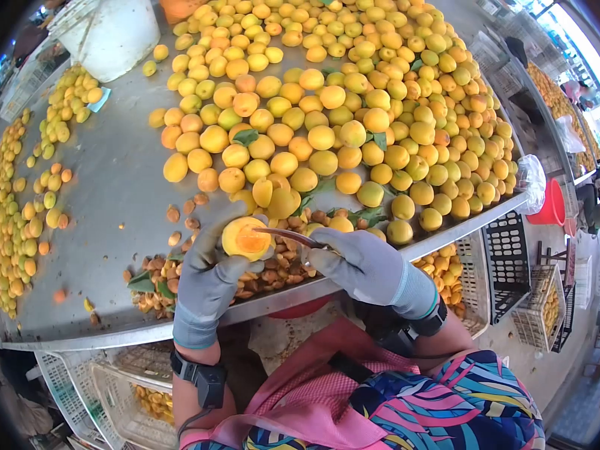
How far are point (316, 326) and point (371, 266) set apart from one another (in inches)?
24.63

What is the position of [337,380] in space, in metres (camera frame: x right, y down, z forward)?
(0.059, 0.252, 0.309)

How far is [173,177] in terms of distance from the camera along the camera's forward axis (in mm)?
350

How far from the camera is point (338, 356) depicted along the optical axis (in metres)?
0.359

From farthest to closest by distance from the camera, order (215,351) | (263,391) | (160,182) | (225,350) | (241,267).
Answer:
1. (225,350)
2. (160,182)
3. (263,391)
4. (215,351)
5. (241,267)

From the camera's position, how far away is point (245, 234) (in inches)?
8.40

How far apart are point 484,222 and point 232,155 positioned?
1.710ft

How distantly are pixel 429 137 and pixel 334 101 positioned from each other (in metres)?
0.194

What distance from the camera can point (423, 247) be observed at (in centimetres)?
35.9

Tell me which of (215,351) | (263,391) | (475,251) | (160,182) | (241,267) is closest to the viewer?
(241,267)

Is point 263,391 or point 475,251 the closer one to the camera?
point 263,391

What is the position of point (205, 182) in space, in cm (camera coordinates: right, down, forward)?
(-15.3, -6.9, 34.9)

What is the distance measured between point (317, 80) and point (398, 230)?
31.5 cm

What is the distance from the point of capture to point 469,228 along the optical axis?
1.234 feet

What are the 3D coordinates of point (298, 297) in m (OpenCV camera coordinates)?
(-0.002, 0.106, 0.326)

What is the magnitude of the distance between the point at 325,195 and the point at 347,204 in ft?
0.148

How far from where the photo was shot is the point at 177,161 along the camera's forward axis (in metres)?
0.343

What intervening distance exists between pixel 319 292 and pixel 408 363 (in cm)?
23.4

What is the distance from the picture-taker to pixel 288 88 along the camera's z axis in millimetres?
391

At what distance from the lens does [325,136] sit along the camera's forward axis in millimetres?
351

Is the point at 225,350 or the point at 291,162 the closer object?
the point at 291,162

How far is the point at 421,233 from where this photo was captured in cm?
41.9
